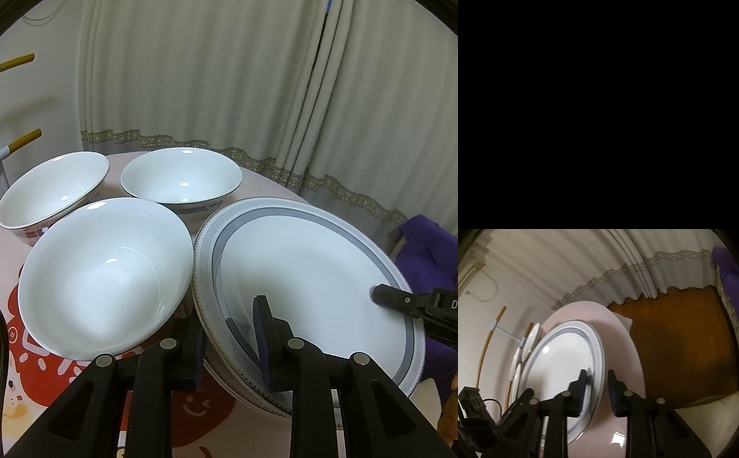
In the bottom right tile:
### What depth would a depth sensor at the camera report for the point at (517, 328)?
49.2 inches

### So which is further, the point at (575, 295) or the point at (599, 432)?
The point at (575, 295)

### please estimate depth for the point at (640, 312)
38.1 inches

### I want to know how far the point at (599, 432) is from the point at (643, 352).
31.3 inches

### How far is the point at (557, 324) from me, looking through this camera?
12.1 inches

